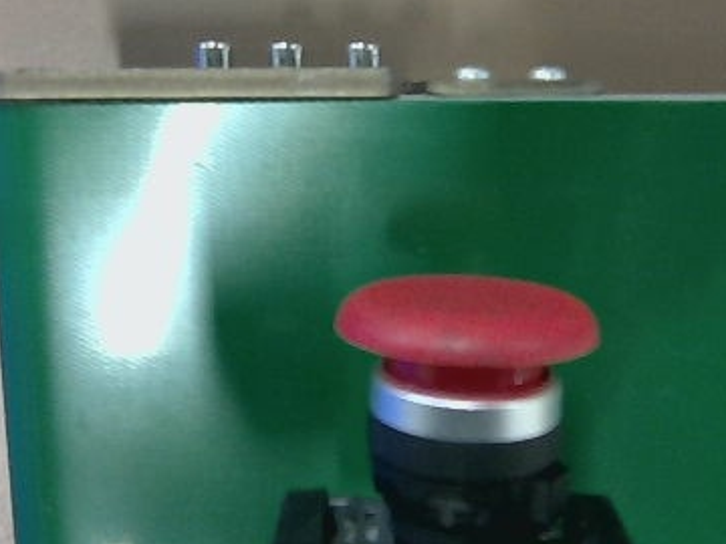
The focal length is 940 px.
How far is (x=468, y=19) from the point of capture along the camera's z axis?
23.8 centimetres

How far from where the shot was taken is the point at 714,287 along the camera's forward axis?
7.22 inches

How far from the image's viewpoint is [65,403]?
186 mm

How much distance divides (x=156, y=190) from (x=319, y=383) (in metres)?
0.049

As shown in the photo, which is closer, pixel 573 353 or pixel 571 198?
pixel 573 353

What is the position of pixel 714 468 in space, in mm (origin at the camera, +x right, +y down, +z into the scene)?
(72, 40, 191)

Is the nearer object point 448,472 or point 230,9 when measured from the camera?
point 448,472

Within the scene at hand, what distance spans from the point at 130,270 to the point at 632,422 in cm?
10.4

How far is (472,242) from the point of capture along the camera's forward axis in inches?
7.11

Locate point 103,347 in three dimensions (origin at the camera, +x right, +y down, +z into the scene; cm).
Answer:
(-5.0, 1.5, 18.4)

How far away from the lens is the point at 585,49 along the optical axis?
0.240 meters

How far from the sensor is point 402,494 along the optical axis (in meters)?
0.143

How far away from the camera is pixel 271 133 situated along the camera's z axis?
0.575 feet

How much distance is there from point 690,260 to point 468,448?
2.80 inches

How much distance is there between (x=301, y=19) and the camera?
0.238 metres

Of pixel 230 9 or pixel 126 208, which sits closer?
pixel 126 208

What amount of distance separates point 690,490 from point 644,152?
7.0cm

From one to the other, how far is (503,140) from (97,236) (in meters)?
0.079

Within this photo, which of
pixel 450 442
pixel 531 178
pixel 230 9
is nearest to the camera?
pixel 450 442

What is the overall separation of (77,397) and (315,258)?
5.4 centimetres

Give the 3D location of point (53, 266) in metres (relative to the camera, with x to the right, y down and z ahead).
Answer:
(-0.059, -0.001, 0.180)

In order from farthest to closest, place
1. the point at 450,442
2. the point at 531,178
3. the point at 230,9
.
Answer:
the point at 230,9
the point at 531,178
the point at 450,442

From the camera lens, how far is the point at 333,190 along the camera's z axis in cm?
17.8
